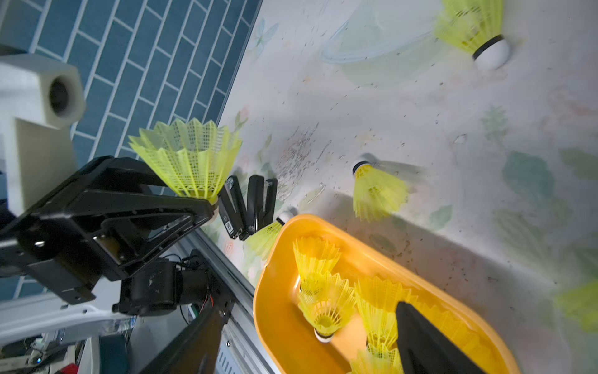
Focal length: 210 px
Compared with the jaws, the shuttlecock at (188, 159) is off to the left.
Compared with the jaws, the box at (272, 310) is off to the left.
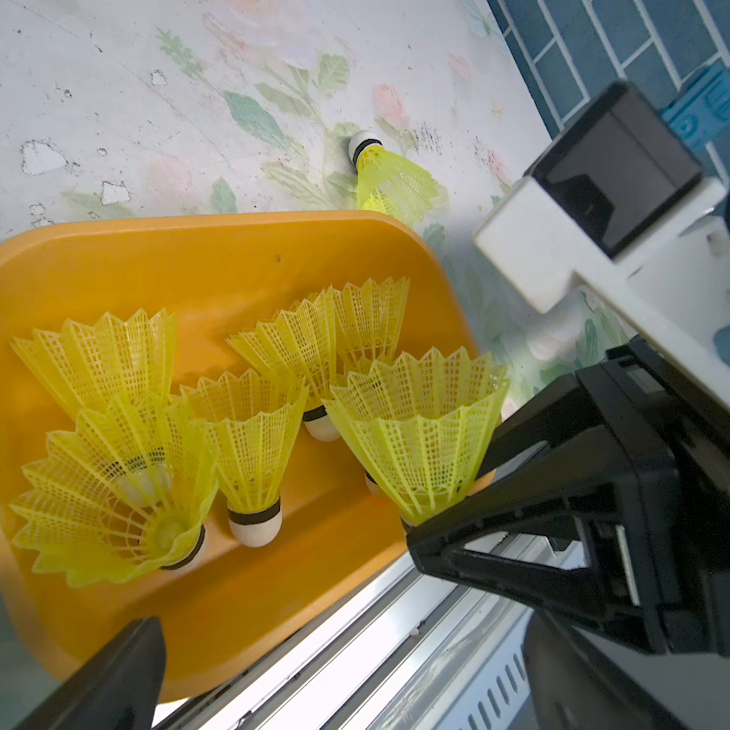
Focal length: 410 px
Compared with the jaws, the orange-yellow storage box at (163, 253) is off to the left.
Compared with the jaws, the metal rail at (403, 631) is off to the right.
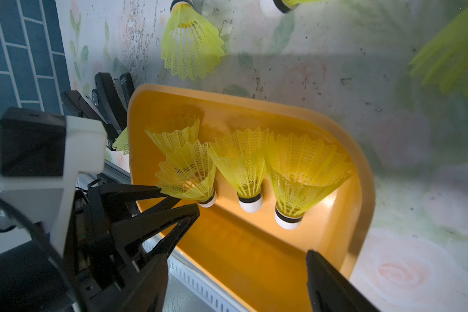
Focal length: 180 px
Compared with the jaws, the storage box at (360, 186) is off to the right.
